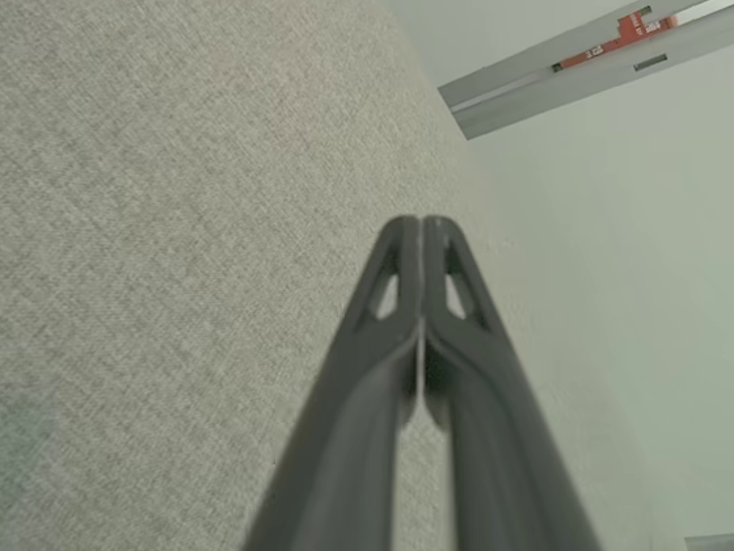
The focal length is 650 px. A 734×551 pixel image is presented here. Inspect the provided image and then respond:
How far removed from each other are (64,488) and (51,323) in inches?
1.50

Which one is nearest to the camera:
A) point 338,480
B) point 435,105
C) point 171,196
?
point 338,480

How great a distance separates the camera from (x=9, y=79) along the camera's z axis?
16.1 centimetres

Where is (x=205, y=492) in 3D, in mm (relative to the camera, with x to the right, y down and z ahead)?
(-44, 59, 185)

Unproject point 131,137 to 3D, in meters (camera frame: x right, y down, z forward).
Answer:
(-0.069, -0.041, 0.187)

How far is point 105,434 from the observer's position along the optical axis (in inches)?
6.50

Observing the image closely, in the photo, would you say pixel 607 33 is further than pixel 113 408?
Yes

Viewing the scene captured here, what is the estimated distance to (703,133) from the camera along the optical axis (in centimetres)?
69.3

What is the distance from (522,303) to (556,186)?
0.417 m

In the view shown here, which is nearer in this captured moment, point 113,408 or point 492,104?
point 113,408

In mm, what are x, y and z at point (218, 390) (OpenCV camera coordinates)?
(-43, 33, 194)

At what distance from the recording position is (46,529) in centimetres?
15.1

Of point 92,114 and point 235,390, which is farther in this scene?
point 235,390

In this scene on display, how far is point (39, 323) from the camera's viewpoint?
0.513 ft

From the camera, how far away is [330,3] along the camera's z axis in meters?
0.309

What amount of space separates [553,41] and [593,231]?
0.262m

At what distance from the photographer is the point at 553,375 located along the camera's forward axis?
43.2 cm

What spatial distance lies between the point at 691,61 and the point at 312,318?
60.3cm

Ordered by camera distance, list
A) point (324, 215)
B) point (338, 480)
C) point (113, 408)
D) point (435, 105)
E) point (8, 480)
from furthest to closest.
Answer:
point (435, 105), point (324, 215), point (113, 408), point (8, 480), point (338, 480)

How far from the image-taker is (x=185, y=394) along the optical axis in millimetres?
185

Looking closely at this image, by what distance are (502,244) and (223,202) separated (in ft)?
0.826

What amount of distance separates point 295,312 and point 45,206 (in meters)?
0.091

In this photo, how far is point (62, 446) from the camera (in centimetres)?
15.6
